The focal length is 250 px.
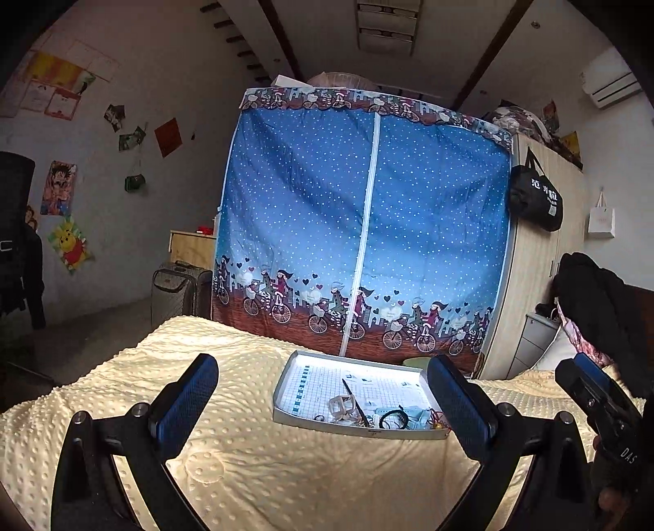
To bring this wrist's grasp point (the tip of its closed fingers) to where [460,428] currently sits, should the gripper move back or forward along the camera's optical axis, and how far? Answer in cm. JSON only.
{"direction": "back", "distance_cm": 6.0}

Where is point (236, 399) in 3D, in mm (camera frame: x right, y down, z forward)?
(-155, 207, 402)

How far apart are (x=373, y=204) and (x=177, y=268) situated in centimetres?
118.7

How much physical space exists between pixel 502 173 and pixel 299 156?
42.91 inches

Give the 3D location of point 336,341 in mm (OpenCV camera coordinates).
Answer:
(67, 281, 1233)

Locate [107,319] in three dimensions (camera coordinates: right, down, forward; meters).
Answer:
(-1.744, 0.281, 1.464)

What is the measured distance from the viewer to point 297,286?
1200 millimetres

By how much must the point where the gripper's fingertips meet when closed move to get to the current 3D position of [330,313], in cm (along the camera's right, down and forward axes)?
(3.7, 9.9, 105.8)

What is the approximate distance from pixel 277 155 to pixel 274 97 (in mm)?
407

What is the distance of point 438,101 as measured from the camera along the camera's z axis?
2.901 meters

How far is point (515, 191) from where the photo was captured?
0.940 m

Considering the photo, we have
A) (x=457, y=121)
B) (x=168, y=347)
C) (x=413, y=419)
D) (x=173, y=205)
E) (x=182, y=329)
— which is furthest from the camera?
(x=173, y=205)

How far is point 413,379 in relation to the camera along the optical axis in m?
0.617

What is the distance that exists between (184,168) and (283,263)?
6.726 ft

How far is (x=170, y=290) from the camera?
1.225 metres

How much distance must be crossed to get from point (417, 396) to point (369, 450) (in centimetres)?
23.8

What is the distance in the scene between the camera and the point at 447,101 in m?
2.816

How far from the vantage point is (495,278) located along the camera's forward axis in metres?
1.098

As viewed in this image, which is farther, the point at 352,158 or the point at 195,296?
the point at 195,296

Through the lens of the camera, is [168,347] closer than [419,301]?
Yes

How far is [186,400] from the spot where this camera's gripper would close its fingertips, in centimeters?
7.5

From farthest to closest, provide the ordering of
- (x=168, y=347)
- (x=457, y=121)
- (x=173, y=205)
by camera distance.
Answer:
(x=173, y=205) > (x=457, y=121) > (x=168, y=347)

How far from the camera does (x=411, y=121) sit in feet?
3.415

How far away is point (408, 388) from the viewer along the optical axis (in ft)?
1.886

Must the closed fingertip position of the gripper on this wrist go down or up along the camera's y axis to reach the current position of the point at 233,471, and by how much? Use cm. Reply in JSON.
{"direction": "down", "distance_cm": 21.2}

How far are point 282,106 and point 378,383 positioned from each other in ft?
4.606

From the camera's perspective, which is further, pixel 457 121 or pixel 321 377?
pixel 457 121
